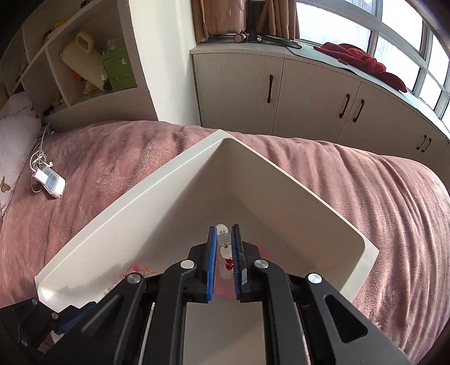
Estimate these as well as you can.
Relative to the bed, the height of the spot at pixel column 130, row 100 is 1.1 inches.
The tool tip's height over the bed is 2.6 inches.
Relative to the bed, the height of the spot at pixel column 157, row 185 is 3.2 inches.
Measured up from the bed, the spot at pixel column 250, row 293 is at 4.4 inches.
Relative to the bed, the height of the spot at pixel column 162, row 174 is 3.3 inches.
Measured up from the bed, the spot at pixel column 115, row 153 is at 0.0 inches.
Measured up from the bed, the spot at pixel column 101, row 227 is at 3.2 inches.
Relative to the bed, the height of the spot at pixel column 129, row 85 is 3.0 inches.
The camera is 7.6 inches above the bed.
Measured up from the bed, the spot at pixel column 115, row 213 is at 3.2 inches.
